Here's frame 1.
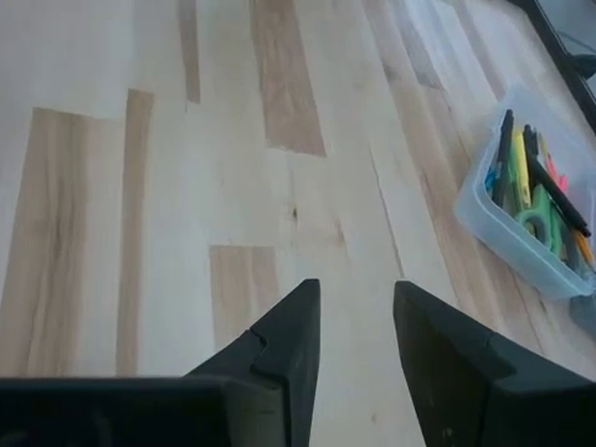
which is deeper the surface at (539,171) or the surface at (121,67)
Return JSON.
{"answer": "surface at (539,171)"}
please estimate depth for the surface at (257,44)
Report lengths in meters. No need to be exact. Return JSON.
{"answer_m": 0.32}
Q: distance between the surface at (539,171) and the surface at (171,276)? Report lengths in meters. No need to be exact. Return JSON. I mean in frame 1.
{"answer_m": 0.35}
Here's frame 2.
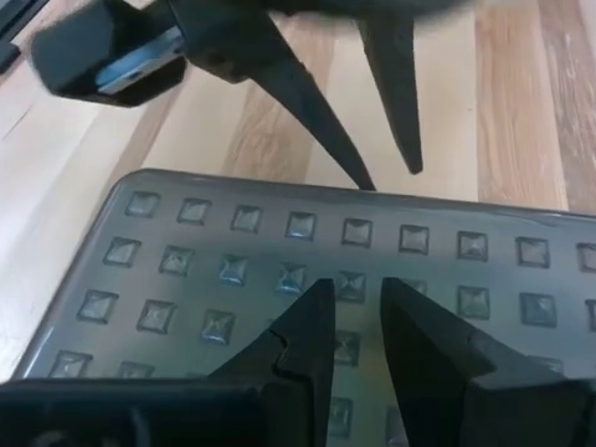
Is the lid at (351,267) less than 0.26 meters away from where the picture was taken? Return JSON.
{"answer": true}
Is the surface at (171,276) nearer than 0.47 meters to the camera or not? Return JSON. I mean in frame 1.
{"answer": true}
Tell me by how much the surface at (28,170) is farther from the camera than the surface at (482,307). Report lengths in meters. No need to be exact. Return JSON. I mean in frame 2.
{"answer_m": 0.06}
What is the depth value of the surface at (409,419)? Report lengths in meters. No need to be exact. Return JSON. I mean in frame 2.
{"answer_m": 0.08}
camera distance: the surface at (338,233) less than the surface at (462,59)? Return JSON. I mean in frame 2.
{"answer": true}
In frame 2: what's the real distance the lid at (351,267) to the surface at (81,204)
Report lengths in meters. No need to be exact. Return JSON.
{"answer_m": 0.12}
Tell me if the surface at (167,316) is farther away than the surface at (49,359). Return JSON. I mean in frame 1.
{"answer": true}
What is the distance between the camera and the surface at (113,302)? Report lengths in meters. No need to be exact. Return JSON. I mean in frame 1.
{"answer_m": 0.19}
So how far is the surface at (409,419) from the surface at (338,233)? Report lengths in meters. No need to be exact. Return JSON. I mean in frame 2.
{"answer_m": 0.08}
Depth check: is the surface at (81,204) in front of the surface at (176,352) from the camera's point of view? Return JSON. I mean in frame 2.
{"answer": false}
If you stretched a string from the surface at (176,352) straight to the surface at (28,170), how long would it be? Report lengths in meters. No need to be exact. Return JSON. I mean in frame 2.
{"answer_m": 0.13}
